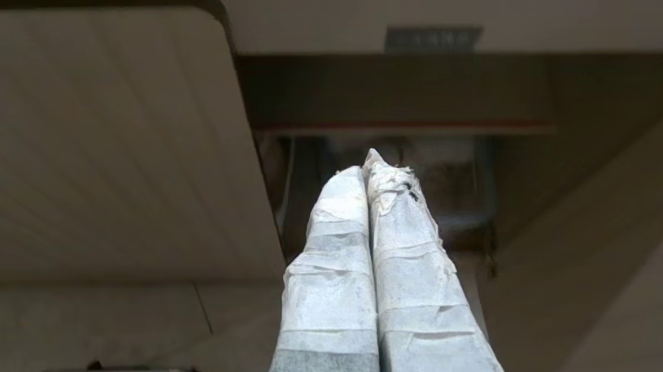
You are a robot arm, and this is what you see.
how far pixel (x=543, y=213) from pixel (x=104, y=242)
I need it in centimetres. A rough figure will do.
~67 centimetres
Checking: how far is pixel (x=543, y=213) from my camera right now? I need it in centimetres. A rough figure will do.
78 centimetres, roughly.
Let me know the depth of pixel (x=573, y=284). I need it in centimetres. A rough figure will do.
Maybe 70 centimetres.
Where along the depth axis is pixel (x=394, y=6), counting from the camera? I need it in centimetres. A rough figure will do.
Roughly 34 centimetres.
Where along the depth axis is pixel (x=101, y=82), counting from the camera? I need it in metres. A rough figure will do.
The camera is 0.39 metres from pixel (x=101, y=82).
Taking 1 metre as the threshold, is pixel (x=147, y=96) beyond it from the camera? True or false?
False
